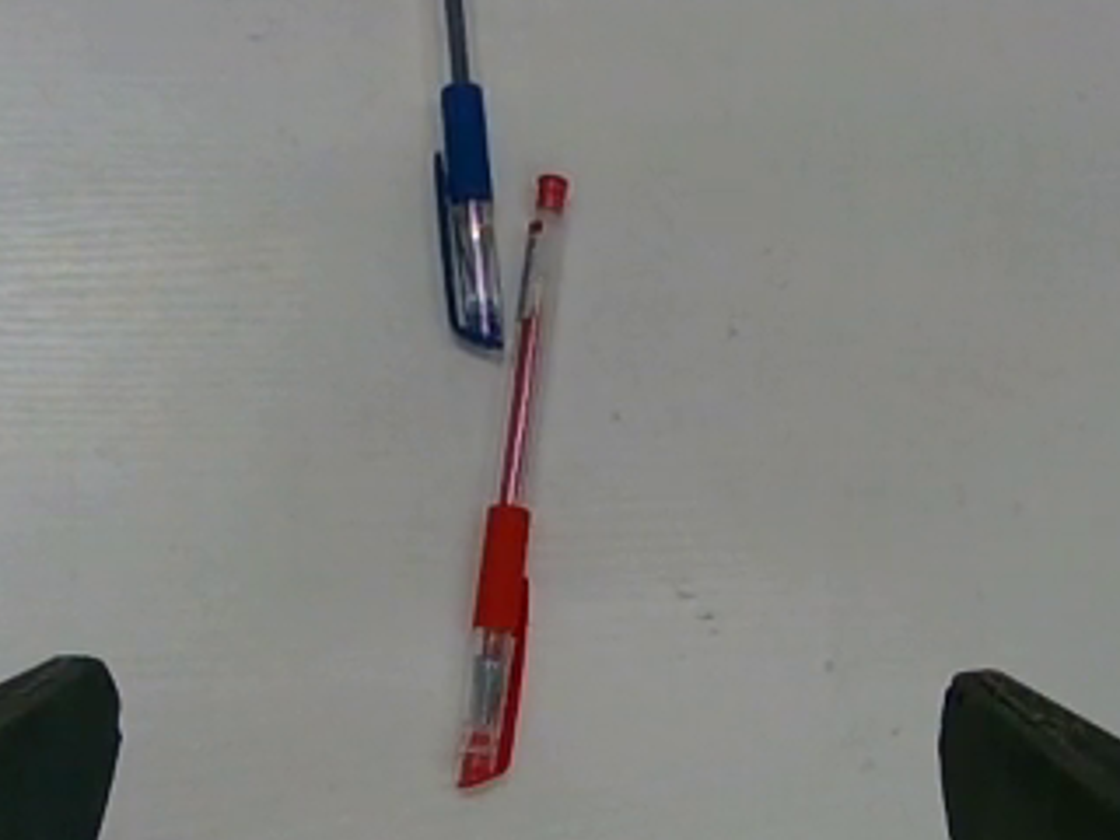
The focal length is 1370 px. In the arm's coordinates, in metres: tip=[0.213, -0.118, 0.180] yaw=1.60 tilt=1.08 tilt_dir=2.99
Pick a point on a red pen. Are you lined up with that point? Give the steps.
Red pen: at (502, 575)
Spot straight below the gripper: (310, 725)
Error right in the image ≈ 0.042 m
Error up in the image ≈ 0.035 m
Image right, in the arm's axes = (cos(yaw), sin(yaw)) = (cos(1.60), sin(1.60)) = (-0.029, 1.000)
Image up, in the arm's axes = (-sin(yaw), cos(yaw)) = (-1.000, -0.029)
Move = error right * image right + error up * image up = 0.042 * (-0.029, 1.000) + 0.035 * (-1.000, -0.029) = (-0.036, 0.041) m
Target = tip + move = (0.213, -0.118) + (-0.036, 0.041) = (0.177, -0.077) m
Distance to move = sqrt((-0.036)^2 + 0.041^2) = 0.055 m
Lined up (within 0.02 m)? 0.055 >= 0.02, so no
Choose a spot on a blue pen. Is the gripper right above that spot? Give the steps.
Blue pen: at (463, 166)
Spot straight below the gripper: (310, 725)
Error right in the image ≈ 0.030 m
Error up in the image ≈ 0.132 m
Image right, in the arm's axes = (cos(yaw), sin(yaw)) = (cos(1.60), sin(1.60)) = (-0.029, 1.000)
Image up, in the arm's axes = (-sin(yaw), cos(yaw)) = (-1.000, -0.029)
Move = error right * image right + error up * image up = 0.030 * (-0.029, 1.000) + 0.132 * (-1.000, -0.029) = (-0.133, 0.026) m
Target = tip + move = (0.213, -0.118) + (-0.133, 0.026) = (0.080, -0.092) m
Distance to move = sqrt((-0.133)^2 + 0.026^2) = 0.136 m
Lined up (within 0.02 m)? 0.136 >= 0.02, so no
